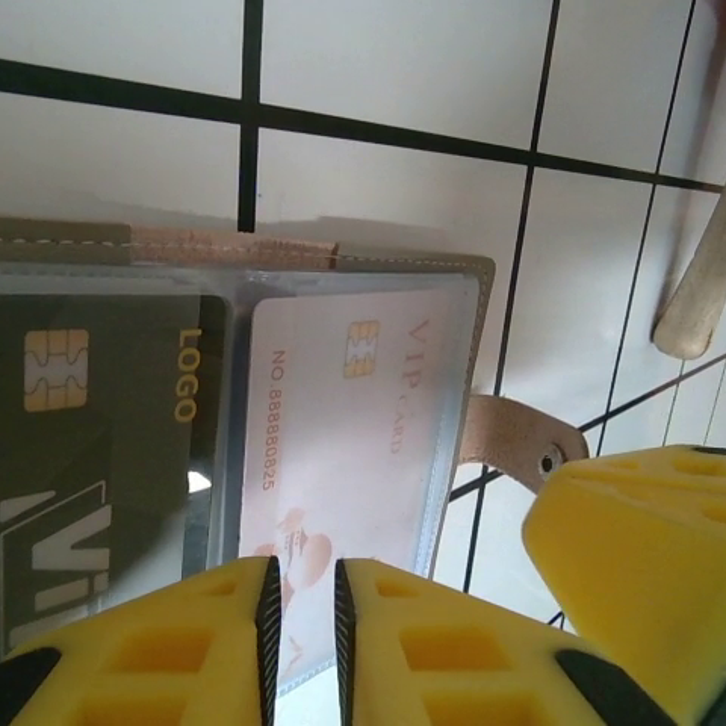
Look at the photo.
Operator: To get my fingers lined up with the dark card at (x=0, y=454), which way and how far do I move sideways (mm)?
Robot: 41 left
